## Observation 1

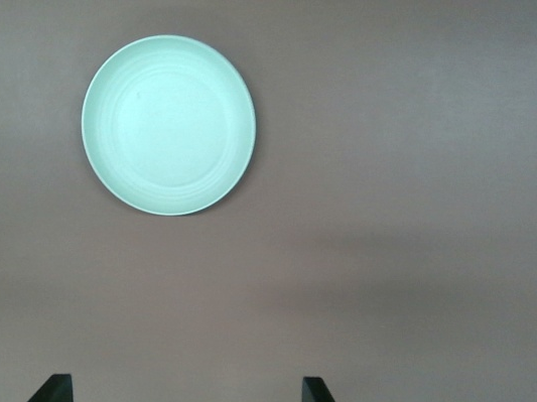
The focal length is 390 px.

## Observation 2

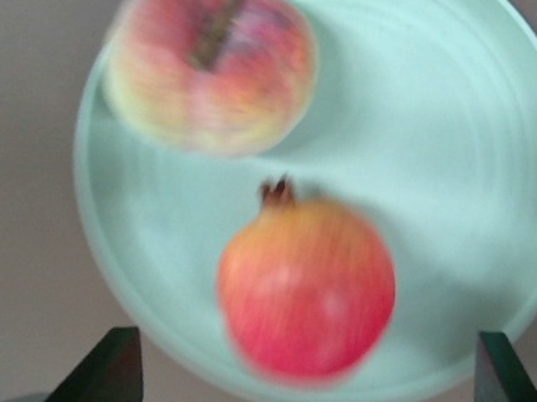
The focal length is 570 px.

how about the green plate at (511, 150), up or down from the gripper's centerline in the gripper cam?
up
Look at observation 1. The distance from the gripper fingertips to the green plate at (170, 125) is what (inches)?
about 16.8 inches
